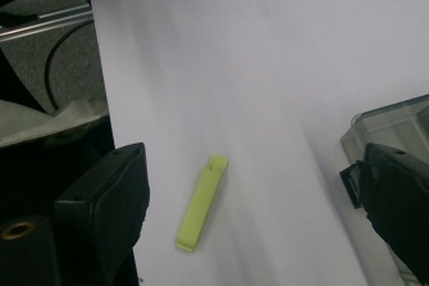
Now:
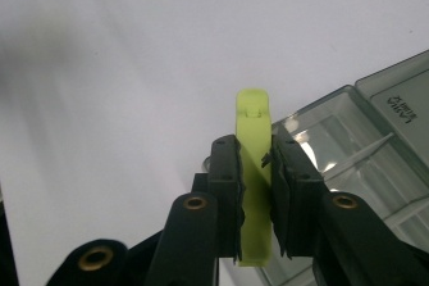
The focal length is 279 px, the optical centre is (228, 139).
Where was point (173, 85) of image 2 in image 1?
[301, 33]
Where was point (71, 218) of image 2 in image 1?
[181, 152]
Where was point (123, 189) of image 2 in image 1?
[240, 133]
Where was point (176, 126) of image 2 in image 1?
[302, 77]
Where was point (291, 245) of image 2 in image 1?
on the gripper
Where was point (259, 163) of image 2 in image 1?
moved
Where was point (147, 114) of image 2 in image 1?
[271, 59]
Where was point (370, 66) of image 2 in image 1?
out of view
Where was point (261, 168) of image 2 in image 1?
moved
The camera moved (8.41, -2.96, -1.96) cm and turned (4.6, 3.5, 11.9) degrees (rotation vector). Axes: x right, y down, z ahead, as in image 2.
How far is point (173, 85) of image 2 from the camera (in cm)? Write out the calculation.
In image 1: (301, 33)
Lens distortion: small
Without the rotation = (301, 33) rotated by (-4.6, -3.5, -11.9) degrees = (261, 48)
Parallax in x = 261 − 173 = 88 px
Pixels from centre = 261 − 228 = 33 px
Depth = (focal length × move right − pixels from centre × move ahead) / parallax = (279 × 8.41 − 33 × (-1.96)) / 88 = (2346.39 − (-64.68)) / 88 = 2411.07 / 88 = 27.4 cm
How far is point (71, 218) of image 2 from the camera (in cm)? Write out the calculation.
In image 1: (181, 152)
Lens distortion: small
Without the rotation = (181, 152) rotated by (-4.6, -3.5, -11.9) degrees = (169, 186)
Parallax in x = 169 − 71 = 98 px
Pixels from centre = 169 − 228 = -59 px
Depth = (focal length × move right − pixels from centre × move ahead) / parallax = (279 × 8.41 − (-59) × (-1.96)) / 98 = (2346.39 − 115.64) / 98 = 2230.75 / 98 = 22.8 cm
